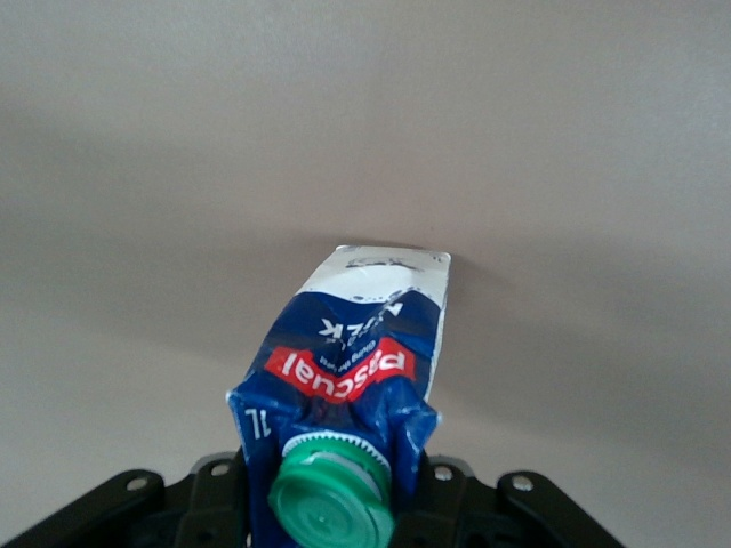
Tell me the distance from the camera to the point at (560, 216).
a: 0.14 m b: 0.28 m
b
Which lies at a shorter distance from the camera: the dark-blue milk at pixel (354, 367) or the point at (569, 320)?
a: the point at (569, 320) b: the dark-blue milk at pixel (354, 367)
b
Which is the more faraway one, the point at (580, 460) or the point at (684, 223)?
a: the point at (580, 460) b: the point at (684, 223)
a
